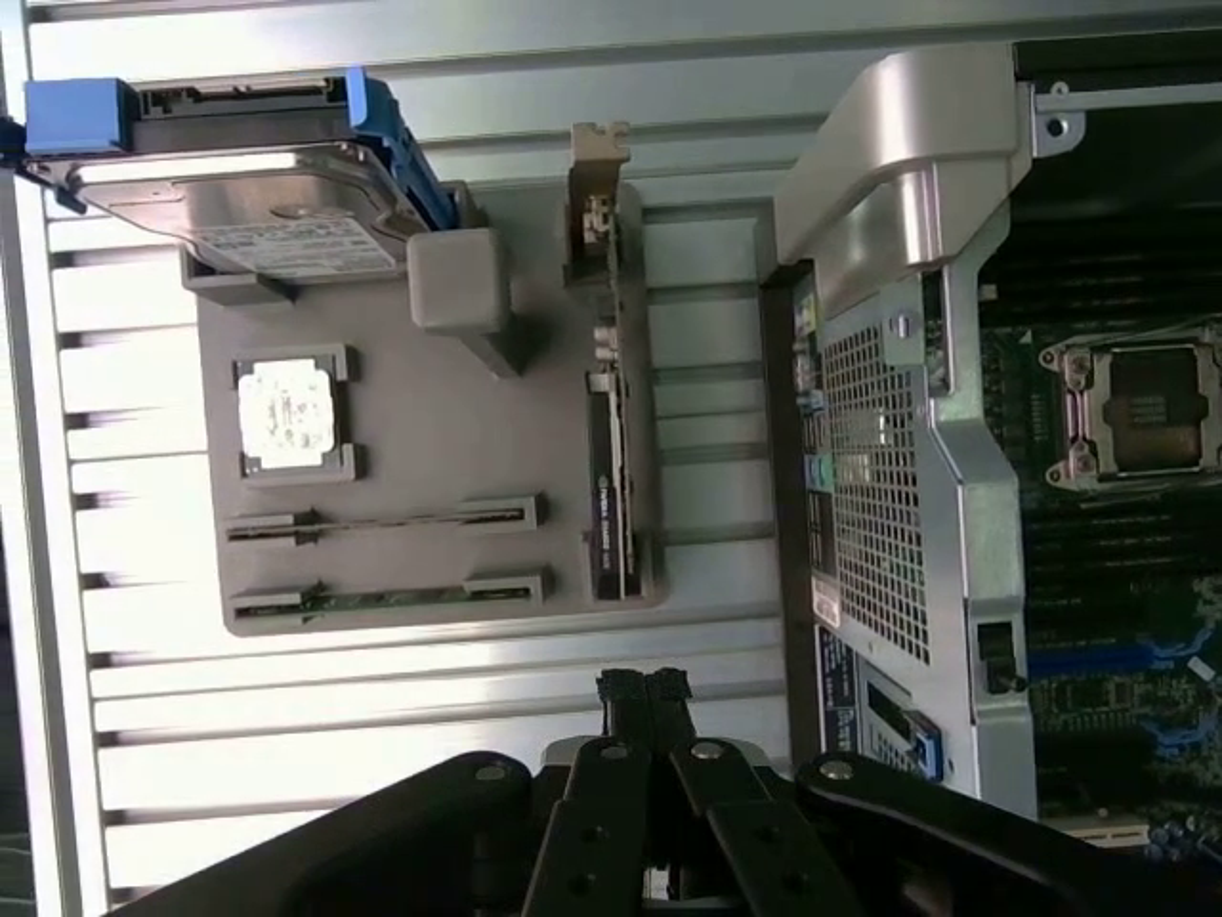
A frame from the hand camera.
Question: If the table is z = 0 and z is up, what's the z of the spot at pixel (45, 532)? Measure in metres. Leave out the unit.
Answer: 0.000

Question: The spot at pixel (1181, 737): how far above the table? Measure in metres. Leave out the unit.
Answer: 0.019

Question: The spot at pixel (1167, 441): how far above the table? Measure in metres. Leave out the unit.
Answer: 0.021

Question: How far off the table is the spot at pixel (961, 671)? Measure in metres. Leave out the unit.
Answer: 0.163

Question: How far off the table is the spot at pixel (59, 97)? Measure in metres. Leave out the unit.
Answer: 0.161

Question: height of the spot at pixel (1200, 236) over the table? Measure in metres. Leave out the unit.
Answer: 0.023

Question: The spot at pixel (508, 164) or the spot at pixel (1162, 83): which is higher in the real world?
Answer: spot at pixel (1162, 83)

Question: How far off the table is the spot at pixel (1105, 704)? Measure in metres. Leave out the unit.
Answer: 0.017

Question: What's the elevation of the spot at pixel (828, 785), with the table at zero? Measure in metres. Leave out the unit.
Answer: 0.273

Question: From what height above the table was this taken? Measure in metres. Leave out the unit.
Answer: 0.372

